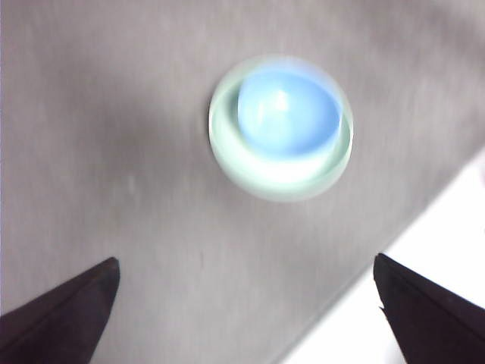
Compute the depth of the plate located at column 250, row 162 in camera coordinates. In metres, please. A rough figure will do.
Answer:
0.46 metres.
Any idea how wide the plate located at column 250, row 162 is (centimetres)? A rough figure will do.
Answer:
21 centimetres.
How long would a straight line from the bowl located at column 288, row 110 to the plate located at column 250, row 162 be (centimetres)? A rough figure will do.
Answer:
10 centimetres.
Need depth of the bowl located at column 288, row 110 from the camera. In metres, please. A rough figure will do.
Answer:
0.49 metres.
